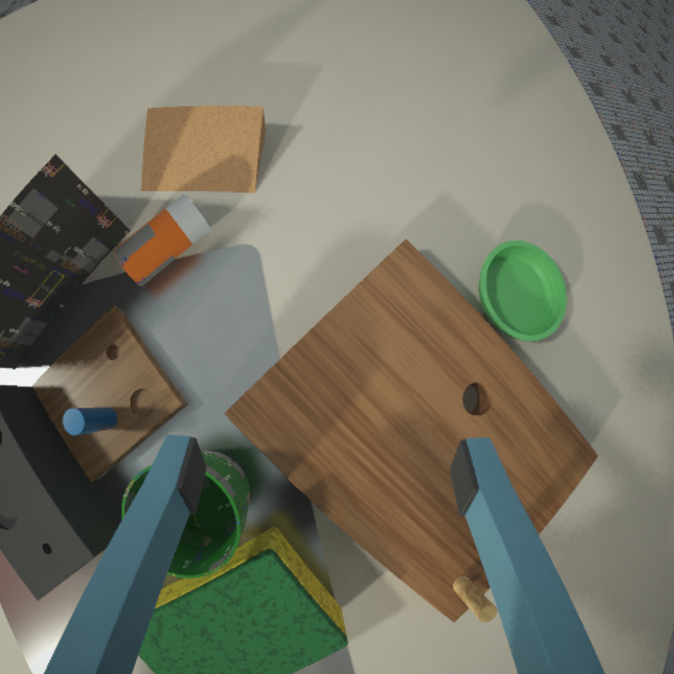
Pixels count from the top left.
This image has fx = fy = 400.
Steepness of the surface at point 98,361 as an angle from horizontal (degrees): 0
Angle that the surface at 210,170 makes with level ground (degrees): 27
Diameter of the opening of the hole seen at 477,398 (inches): 0.7
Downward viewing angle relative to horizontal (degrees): 81
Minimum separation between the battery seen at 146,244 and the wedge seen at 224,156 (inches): 0.6
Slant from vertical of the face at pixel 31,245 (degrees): 0
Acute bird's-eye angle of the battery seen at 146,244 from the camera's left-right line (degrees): 40
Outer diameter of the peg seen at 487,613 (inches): 0.4
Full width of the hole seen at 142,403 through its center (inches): 0.6
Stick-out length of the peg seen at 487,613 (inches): 1.4
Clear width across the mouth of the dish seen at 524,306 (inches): 2.1
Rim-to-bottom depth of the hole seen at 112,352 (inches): 0.2
